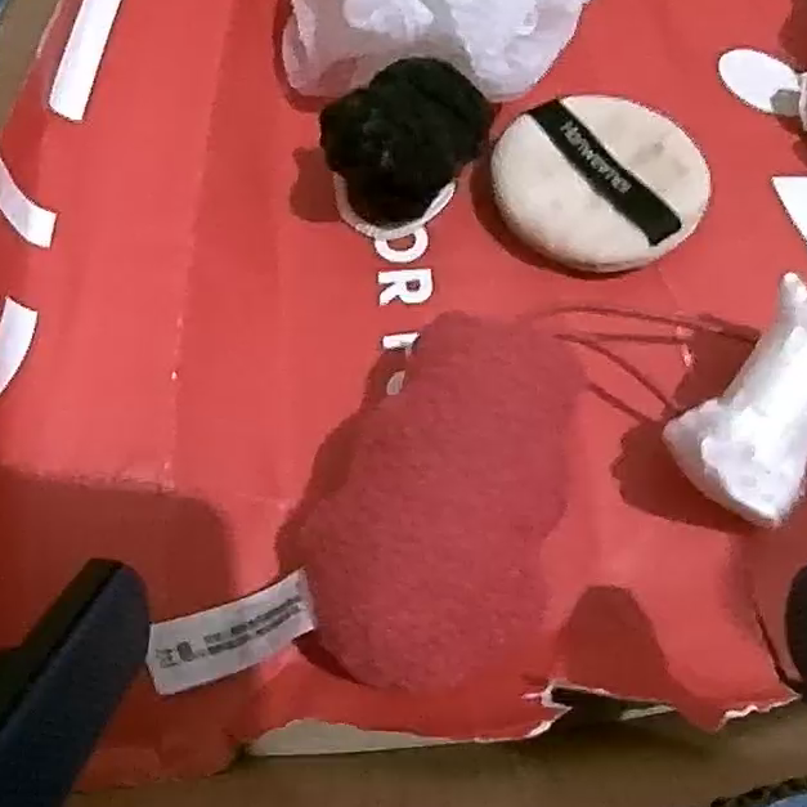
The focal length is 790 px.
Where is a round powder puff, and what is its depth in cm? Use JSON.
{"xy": [602, 198], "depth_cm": 18.4}
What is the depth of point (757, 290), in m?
0.19
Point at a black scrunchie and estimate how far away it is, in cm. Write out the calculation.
Position in the image: (403, 134)
Opposite edges: (337, 187), (482, 95)
Size in pixels = √((482 − 337)² + (187 − 95)²) = 172 px
Real size ≈ 4.1 cm
Distance = focal length × real size / size in pixels = 790 × 4.1 / 172 = 18.8 cm
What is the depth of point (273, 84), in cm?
21.2
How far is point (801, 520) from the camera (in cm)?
15.7
